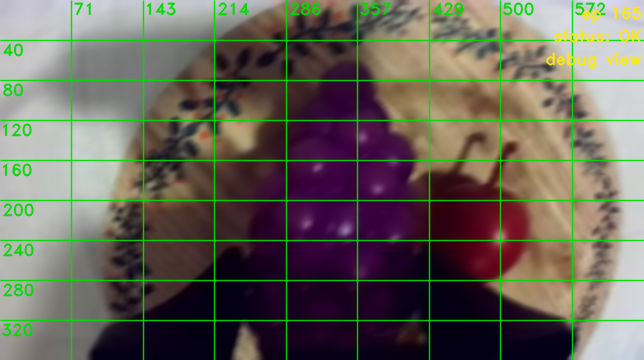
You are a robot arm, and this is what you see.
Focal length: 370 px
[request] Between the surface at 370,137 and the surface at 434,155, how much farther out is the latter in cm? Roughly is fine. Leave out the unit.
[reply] 7
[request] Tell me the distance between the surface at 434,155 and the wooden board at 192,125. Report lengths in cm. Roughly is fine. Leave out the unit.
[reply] 12
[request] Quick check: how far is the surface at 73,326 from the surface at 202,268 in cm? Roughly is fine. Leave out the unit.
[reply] 10
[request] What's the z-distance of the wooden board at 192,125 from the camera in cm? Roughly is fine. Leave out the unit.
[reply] 16
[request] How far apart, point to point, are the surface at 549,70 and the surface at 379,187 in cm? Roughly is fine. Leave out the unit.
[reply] 15
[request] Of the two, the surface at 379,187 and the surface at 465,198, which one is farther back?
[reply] surface at 465,198
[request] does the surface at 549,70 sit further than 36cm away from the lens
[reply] no
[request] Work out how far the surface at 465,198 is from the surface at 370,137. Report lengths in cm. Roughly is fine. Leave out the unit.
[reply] 6
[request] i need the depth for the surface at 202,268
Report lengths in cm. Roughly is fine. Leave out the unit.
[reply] 17
